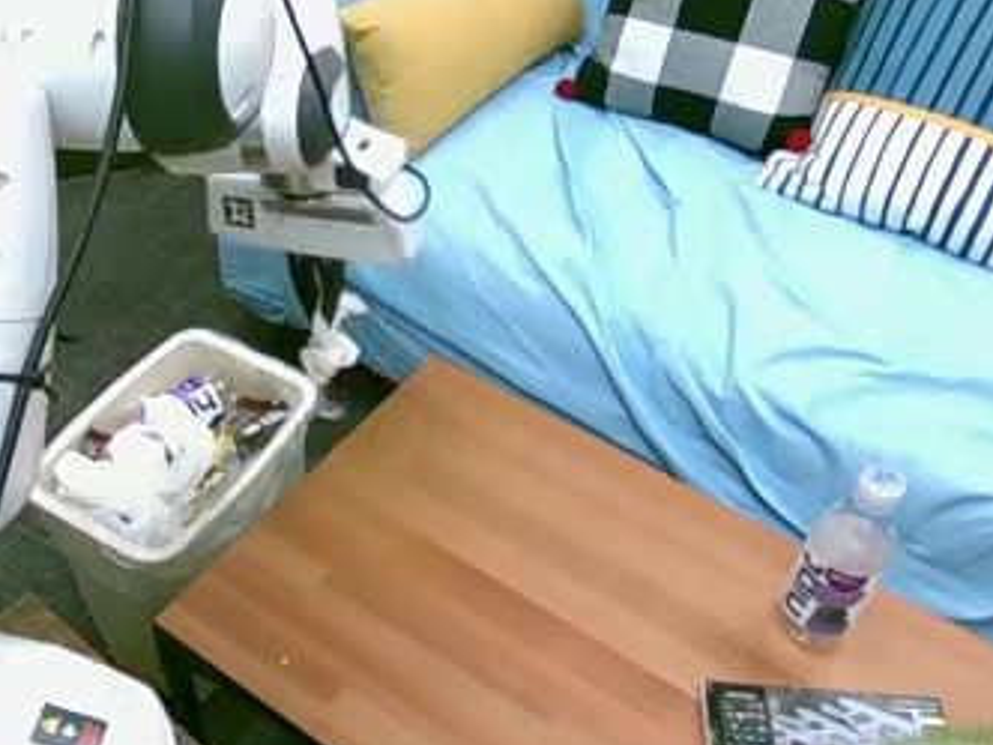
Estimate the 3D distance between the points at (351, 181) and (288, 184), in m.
0.06
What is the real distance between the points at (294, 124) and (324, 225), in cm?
18.7
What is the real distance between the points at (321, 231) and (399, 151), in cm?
10.2
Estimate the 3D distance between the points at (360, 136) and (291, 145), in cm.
14.7
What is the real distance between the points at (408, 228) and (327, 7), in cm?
20.0
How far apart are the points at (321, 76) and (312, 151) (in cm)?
5.5
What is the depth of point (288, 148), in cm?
87.3
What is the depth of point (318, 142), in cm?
87.2
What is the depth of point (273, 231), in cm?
106.8
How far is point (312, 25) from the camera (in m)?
0.89
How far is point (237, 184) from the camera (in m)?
1.05
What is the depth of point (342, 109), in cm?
89.1
